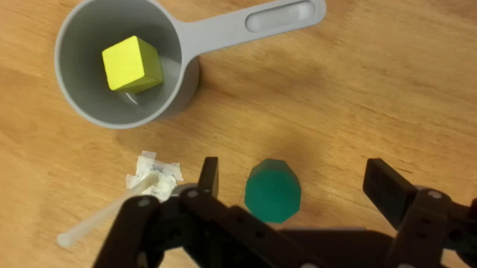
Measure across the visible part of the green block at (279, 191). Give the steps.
Actual size ≈ 3.7 cm
Endpoints: (245, 187), (300, 194)
Size in pixels = √((300 - 245)² + (194 - 187)²) = 55 px
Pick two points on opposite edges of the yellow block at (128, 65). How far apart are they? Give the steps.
Actual size ≈ 4.2 cm
Endpoints: (105, 70), (159, 59)
Size in pixels = √((159 - 105)² + (70 - 59)²) = 55 px
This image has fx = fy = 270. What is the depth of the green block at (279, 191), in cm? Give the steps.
Depth = focal length · actual size / size in pixels = 270 · 3.7 / 55 = 18.2 cm
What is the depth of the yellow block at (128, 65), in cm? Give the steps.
Depth = focal length · actual size / size in pixels = 270 · 4.2 / 55 = 20.6 cm
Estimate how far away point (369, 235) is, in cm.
9.3
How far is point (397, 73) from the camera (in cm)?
20.4
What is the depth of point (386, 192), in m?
0.137
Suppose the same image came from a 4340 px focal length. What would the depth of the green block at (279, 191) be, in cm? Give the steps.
Depth = focal length · actual size / size in pixels = 4340 · 3.7 / 55 = 292.0 cm
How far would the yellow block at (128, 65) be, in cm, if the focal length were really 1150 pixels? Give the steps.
Depth = focal length · actual size / size in pixels = 1150 · 4.2 / 55 = 87.8 cm
